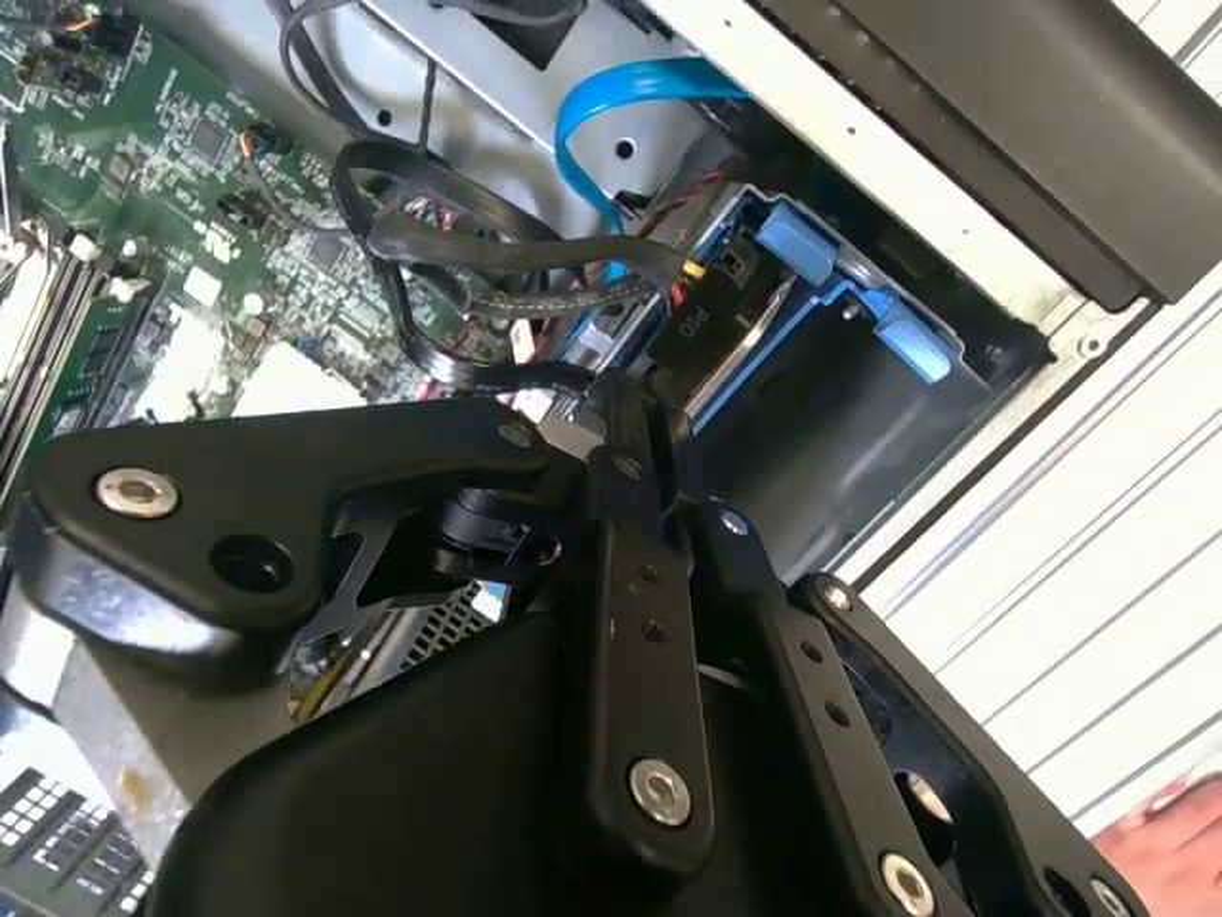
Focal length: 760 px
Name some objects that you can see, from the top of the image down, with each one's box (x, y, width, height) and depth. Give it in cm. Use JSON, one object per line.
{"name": "black power cable", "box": [265, 0, 117, 138], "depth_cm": 28.8}
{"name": "green motherboard", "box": [0, 13, 508, 465], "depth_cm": 31.4}
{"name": "black power cable", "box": [242, 151, 107, 86], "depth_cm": 29.3}

